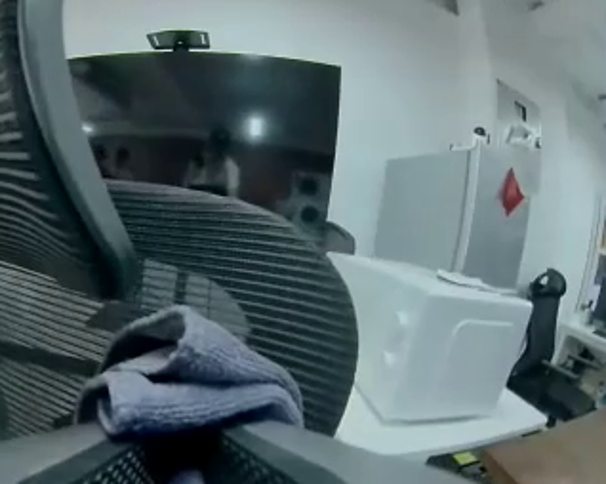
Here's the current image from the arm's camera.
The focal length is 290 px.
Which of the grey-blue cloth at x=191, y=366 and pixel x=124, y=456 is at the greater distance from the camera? grey-blue cloth at x=191, y=366
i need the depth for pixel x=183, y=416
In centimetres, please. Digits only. 7.2
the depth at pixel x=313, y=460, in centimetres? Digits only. 6.7
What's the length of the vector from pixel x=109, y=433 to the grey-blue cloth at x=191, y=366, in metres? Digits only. 0.032
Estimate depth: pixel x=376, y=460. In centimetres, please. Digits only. 6.9
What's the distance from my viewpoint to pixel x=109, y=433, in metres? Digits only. 0.058
